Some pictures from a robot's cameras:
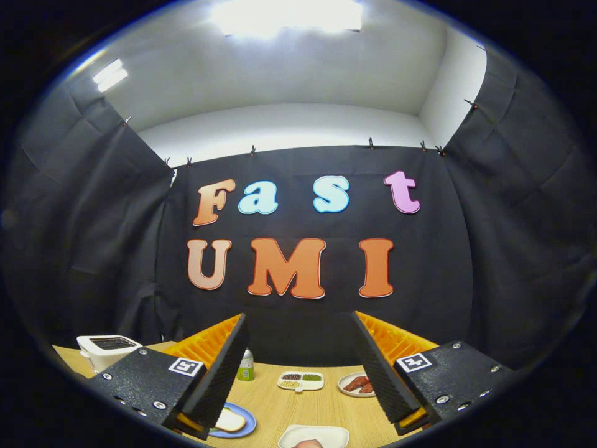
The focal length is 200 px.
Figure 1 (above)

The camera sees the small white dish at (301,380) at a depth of 49.5cm.
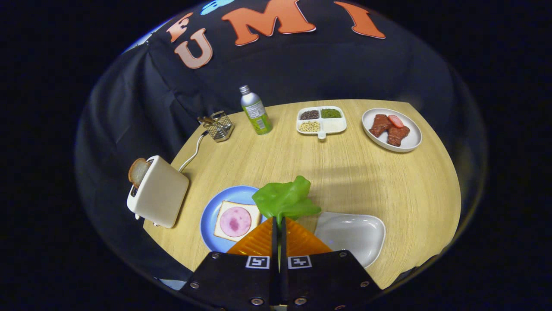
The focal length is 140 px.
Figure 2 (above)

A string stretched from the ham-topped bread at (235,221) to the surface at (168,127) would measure 100.7cm.
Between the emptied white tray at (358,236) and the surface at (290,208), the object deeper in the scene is the emptied white tray at (358,236).
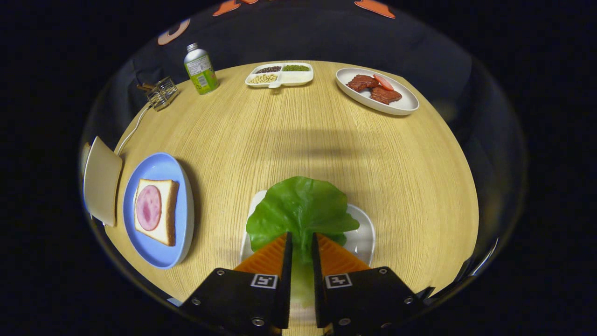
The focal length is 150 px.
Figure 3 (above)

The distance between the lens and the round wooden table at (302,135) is 21.0cm.
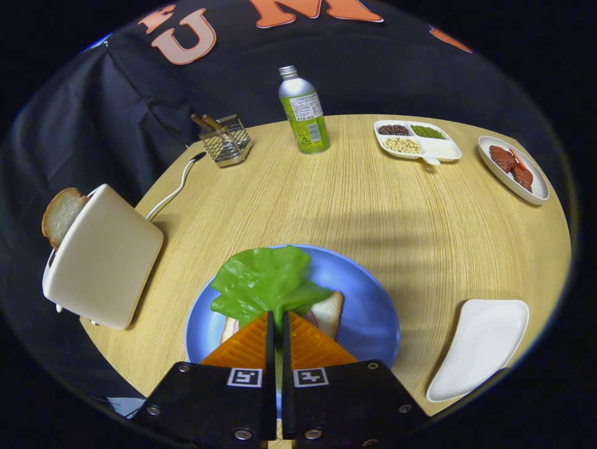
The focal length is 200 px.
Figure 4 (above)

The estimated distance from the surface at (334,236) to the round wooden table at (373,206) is 7.1cm.
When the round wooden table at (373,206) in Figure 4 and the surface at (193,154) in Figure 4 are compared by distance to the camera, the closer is the round wooden table at (373,206) in Figure 4.
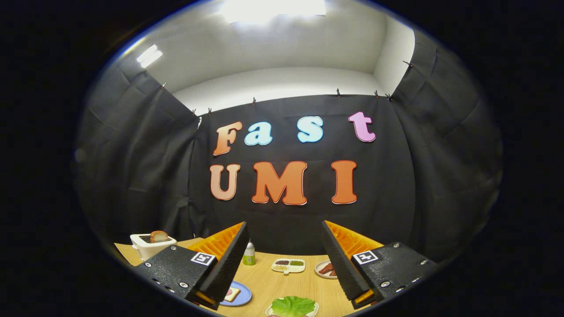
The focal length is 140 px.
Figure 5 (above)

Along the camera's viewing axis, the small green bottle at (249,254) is 53.0cm out.
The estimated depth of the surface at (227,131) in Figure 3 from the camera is 22.0cm.
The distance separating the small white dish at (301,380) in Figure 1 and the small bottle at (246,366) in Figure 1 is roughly 19.8cm.
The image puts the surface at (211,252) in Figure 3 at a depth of 14.1cm.
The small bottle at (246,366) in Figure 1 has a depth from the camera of 49.2cm.
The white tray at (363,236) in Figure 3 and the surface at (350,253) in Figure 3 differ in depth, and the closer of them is the surface at (350,253) in Figure 3.
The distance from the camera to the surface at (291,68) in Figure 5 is 180.9cm.
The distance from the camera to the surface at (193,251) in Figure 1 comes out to 107.4cm.
